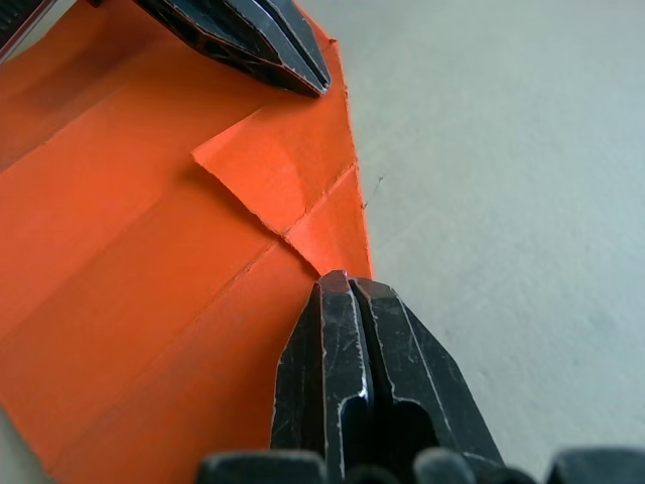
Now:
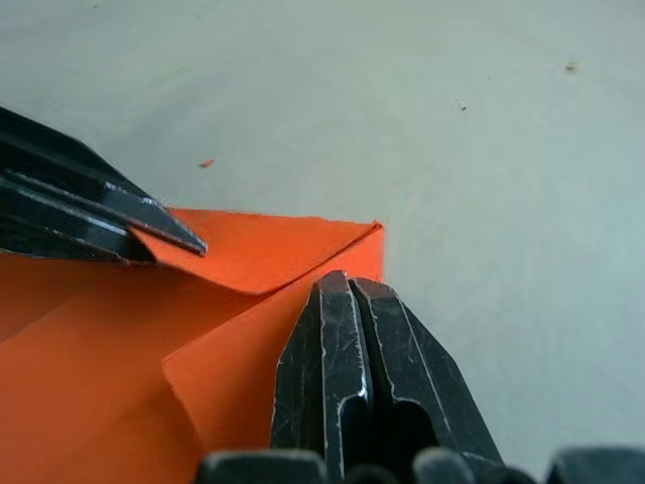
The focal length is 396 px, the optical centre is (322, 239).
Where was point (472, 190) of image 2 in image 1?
[402, 30]
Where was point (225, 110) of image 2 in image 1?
out of view
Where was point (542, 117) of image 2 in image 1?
out of view
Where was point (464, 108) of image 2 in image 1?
out of view
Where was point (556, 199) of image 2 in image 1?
[475, 35]
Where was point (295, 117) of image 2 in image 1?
out of view
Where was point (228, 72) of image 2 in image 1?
out of view
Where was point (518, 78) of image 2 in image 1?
out of view
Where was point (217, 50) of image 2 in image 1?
out of view
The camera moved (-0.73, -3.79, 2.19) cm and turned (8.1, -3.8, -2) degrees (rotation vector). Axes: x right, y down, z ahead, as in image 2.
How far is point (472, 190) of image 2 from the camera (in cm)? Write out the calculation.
In image 1: (402, 30)
Lens distortion: small
Corrected for the turn = (402, 30) rotated by (-8.1, 3.8, 2) degrees = (430, 98)
Parallax in y = 98 - 190 = -92 px
Pixels from centre = 98 - 239 = -141 px
Depth = (focal length * move down - pixels from centre * move ahead) / parallax = (396 * (-3.79) - (-141) * 2.19) / (-92) = (-1500.84 - (-308.79)) / (-92) = -1192.05 / (-92) = 13.0 cm
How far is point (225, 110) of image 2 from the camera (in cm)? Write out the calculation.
In image 1: out of view, so can't triangulate
Estimated depth ~ 15.1 cm
